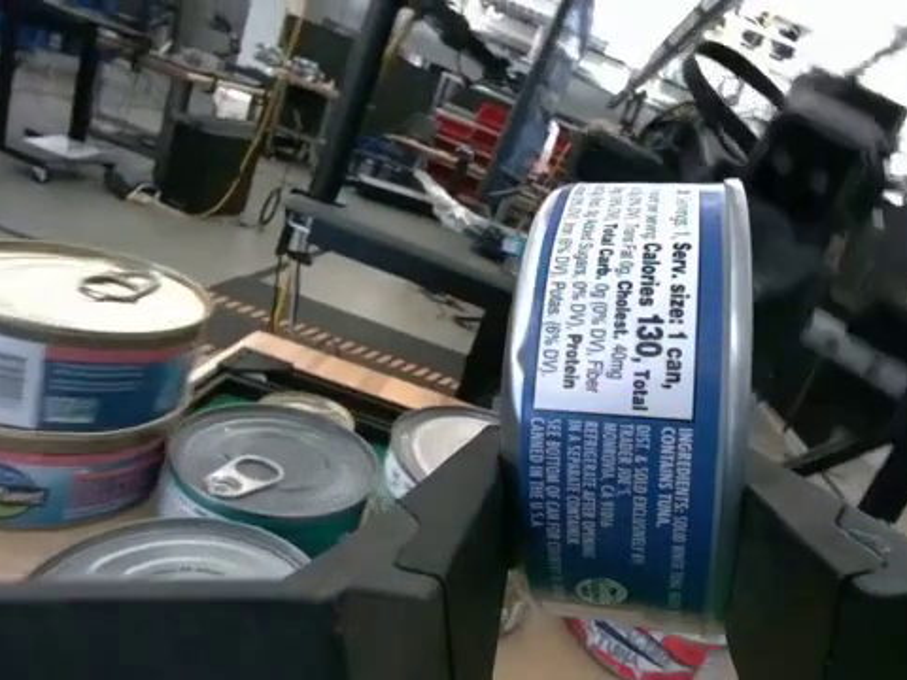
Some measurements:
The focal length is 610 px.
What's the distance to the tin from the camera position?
3.2 in
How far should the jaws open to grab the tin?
1.3 in
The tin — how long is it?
2.6 in
